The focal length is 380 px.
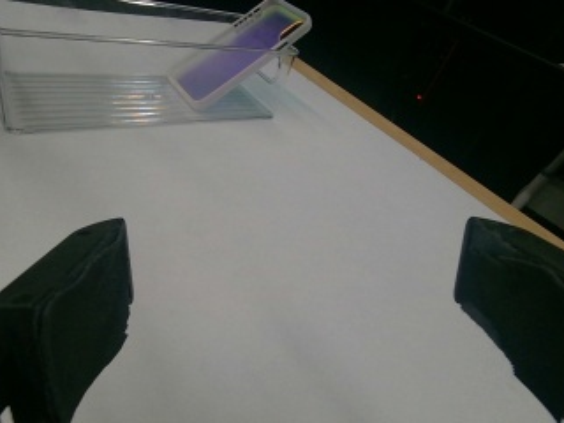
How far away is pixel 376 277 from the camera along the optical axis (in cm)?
27.4

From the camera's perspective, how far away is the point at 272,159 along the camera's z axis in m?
0.349

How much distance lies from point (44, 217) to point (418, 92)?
1881 millimetres

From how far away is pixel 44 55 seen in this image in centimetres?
32.9

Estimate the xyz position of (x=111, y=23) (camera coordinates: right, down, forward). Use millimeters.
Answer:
(-189, -209, 412)

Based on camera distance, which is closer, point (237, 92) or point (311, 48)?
point (237, 92)

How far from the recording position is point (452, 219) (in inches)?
14.62

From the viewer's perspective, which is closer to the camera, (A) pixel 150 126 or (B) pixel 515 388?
(B) pixel 515 388

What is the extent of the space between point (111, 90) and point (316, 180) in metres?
0.207

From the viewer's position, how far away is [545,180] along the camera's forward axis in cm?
142.0

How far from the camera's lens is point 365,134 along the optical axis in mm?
462

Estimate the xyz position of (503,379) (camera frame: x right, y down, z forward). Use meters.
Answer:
(0.135, 0.103, 0.241)

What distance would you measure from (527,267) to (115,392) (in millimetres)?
162

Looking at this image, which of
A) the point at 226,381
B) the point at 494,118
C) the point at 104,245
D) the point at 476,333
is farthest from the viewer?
the point at 494,118

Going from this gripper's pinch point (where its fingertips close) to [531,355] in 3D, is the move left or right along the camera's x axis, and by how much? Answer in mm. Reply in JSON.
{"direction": "right", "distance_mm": 43}

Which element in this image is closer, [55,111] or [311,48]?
[55,111]

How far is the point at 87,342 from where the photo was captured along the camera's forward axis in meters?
0.064

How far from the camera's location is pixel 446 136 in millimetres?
1686

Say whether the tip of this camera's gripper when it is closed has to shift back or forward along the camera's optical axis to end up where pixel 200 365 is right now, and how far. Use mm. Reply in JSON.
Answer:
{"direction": "forward", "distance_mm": 70}

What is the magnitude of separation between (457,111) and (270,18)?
1.471 meters

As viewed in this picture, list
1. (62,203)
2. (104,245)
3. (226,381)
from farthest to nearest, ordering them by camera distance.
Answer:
(62,203) > (226,381) > (104,245)

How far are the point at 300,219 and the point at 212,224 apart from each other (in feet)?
0.235

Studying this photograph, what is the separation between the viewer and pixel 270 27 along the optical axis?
39.4 cm

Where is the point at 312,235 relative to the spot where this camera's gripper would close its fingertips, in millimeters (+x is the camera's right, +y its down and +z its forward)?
(21, 11, 174)

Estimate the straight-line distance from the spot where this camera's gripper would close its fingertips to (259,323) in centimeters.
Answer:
11.6

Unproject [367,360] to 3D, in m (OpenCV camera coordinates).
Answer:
(0.048, 0.084, 0.219)

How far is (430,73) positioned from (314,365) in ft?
6.015
